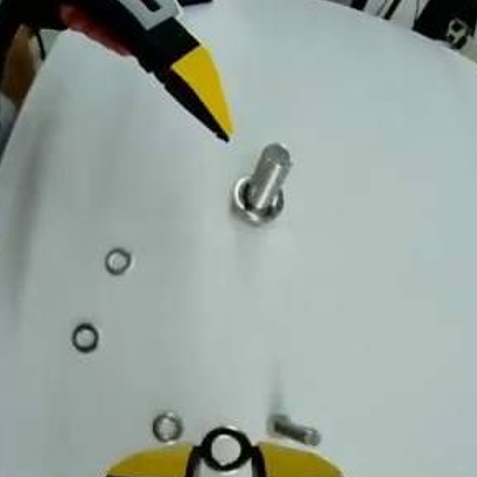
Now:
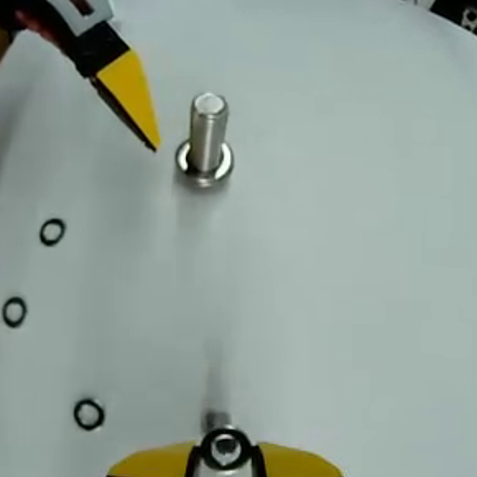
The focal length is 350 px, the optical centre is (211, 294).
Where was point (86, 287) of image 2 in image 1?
[155, 313]
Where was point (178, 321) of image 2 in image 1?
[241, 343]
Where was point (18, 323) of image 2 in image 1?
[90, 348]
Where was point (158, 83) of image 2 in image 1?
hidden
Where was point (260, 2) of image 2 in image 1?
[284, 33]
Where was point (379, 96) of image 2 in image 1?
[394, 130]
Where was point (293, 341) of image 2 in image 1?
[337, 356]
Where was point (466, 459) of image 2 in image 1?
[474, 449]
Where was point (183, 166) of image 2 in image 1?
[239, 203]
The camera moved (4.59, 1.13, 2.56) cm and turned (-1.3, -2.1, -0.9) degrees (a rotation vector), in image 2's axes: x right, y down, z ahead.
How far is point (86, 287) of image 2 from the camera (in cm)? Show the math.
Same point in image 1: (155, 313)
Lens distortion: too large to triangulate
Depth by eye ≈ 19.8 cm
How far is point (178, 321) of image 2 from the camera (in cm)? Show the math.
Same point in image 1: (241, 343)
Lens distortion: small
With the camera's turn undone = (241, 343) rotated by (1.3, 2.1, 0.9) degrees = (253, 336)
Parallax in x = 253 - 178 = 75 px
Pixels from centre = 253 - 211 = 42 px
Depth = (focal length × move right - pixels from centre × move ahead) / parallax = (350 × 4.59 - 42 × 2.56) / 75 = (1606.5 - 107.52) / 75 = 1498.98 / 75 = 20.0 cm
